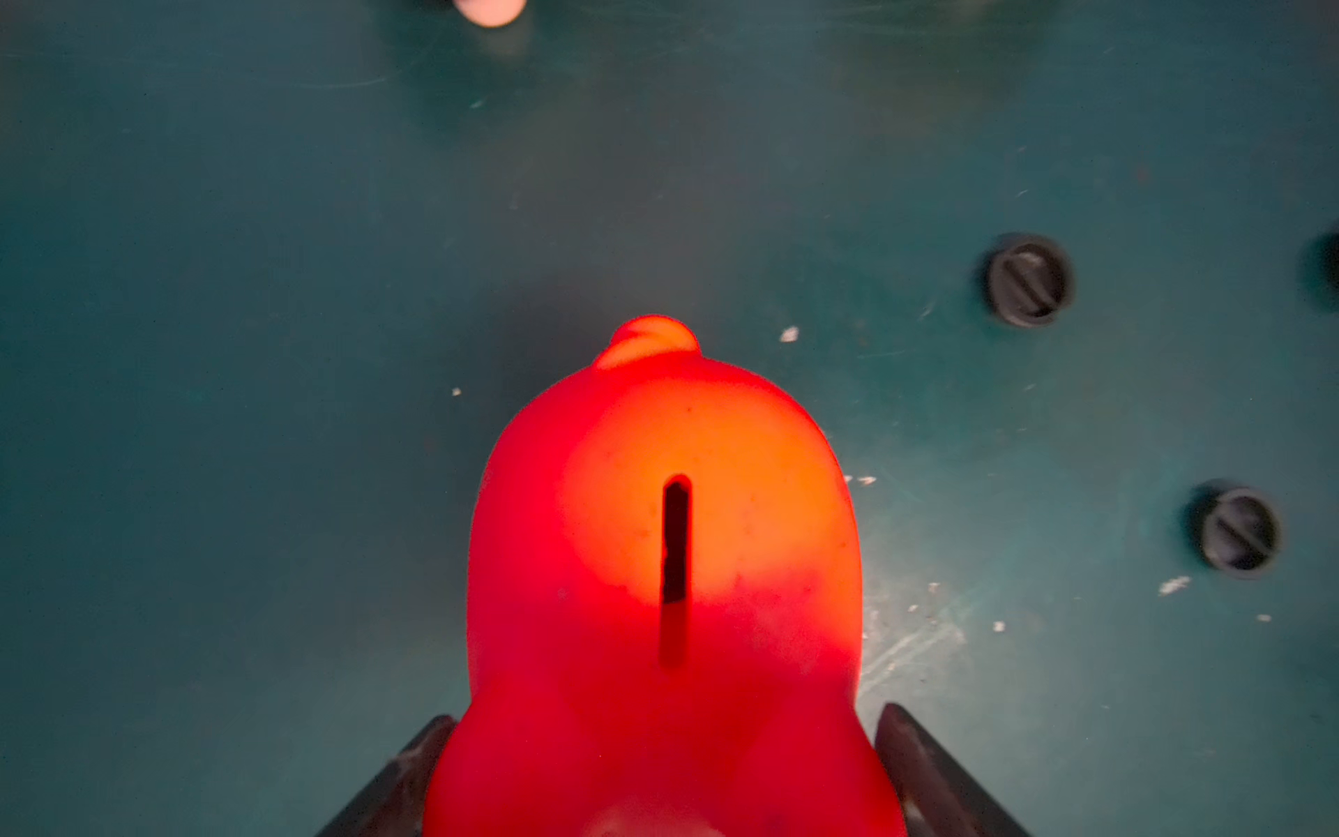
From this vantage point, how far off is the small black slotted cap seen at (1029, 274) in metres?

0.190 meters

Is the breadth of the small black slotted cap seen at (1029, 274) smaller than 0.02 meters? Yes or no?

no

